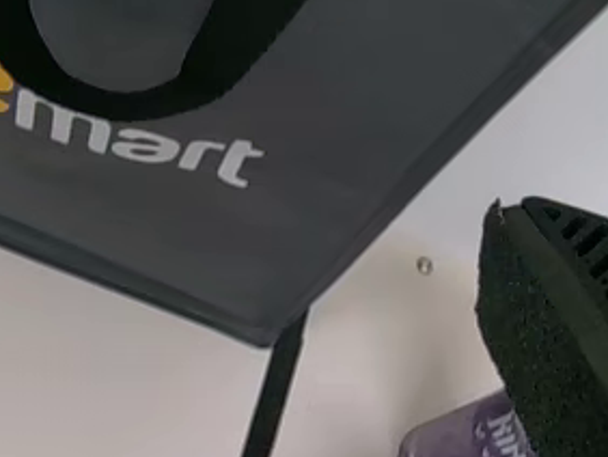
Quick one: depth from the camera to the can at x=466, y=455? It's roughly 50.8 cm from the lens.
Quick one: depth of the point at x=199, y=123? It's roughly 36.6 cm from the lens.
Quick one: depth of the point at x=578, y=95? It's roughly 49.6 cm from the lens.
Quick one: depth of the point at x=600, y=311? It's roughly 9.1 cm from the lens.
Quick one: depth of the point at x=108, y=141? It's roughly 39.2 cm from the lens.
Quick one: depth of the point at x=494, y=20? It's roughly 28.3 cm from the lens.
